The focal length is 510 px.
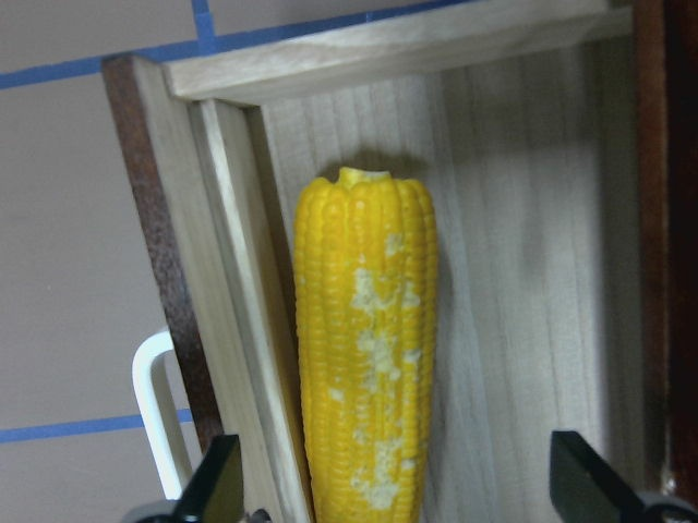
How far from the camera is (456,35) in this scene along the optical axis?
0.159 meters

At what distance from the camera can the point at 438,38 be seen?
15.9cm

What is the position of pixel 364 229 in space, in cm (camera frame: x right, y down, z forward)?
(0.2, -1.1, 18.4)

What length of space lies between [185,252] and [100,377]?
0.878 feet

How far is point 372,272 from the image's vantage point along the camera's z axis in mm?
187

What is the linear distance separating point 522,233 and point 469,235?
2.4 centimetres

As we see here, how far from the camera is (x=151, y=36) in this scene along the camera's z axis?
1.035 ft

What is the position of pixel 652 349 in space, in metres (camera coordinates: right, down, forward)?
(0.085, 0.026, 0.146)

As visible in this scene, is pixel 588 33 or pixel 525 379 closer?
pixel 588 33

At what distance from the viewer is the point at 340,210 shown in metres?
0.186

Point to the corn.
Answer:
(365, 359)

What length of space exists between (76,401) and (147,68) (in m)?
0.320

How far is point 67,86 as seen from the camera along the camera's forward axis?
32.5 centimetres

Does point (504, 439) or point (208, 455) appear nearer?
point (208, 455)

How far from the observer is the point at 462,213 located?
23.5 cm

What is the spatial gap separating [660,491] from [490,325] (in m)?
0.104

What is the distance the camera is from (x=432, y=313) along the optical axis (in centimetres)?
20.5

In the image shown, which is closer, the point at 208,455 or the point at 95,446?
the point at 208,455
